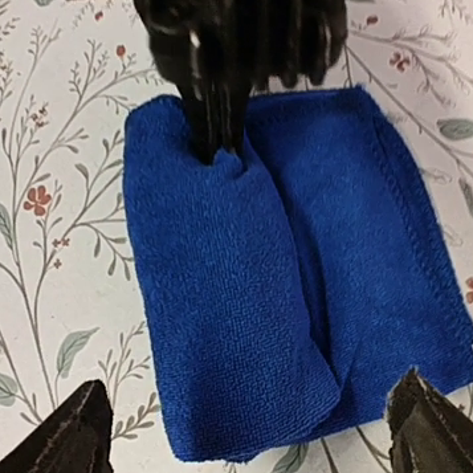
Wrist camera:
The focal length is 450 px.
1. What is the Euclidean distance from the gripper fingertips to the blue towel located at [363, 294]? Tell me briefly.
Looks like 0.090 m.
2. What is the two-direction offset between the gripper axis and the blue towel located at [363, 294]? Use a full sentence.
The gripper should go 0.046 m to the right and 0.030 m down.
